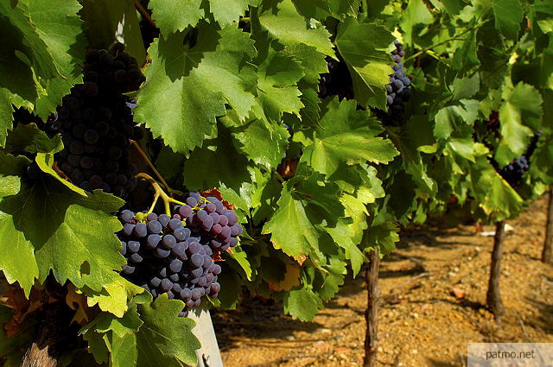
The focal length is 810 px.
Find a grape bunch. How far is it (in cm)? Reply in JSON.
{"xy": [99, 124], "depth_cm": 99.0}
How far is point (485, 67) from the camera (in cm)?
147.6
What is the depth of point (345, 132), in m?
1.284
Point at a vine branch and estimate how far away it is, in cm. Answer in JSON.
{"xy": [150, 165], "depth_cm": 108.4}
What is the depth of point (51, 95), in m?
0.942
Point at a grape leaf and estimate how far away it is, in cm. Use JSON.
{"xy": [196, 84], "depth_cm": 97.4}
